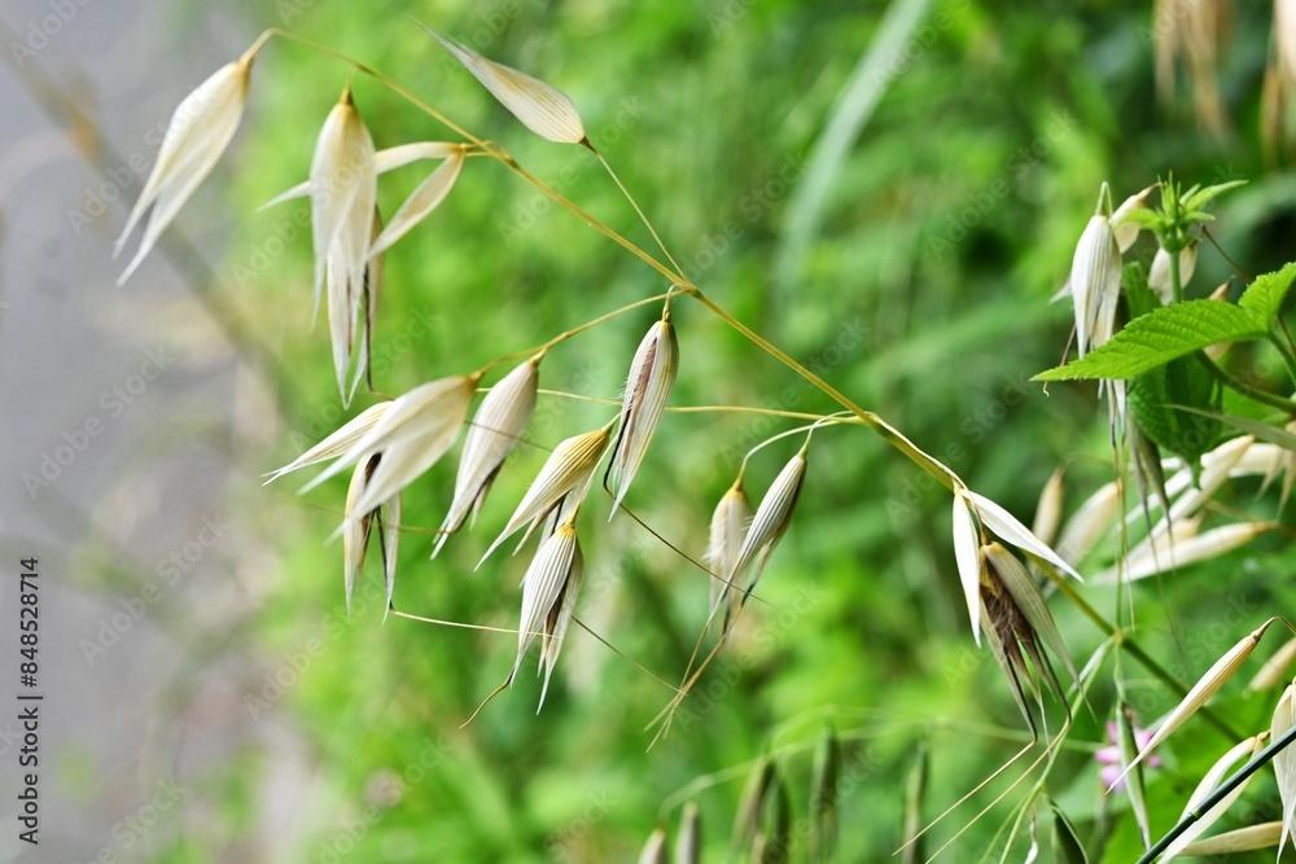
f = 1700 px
In real life, the dried oat seed head at (188, 152) is about 3 cm long.
Measured along its longest side, the oat spikelet at (341, 224) is about 3 cm.
From where the picture was taken, the dried oat seed head at (188, 152) is about 18 cm away.
Along its longest axis, the seed husk at (642, 404) measures 2 cm.
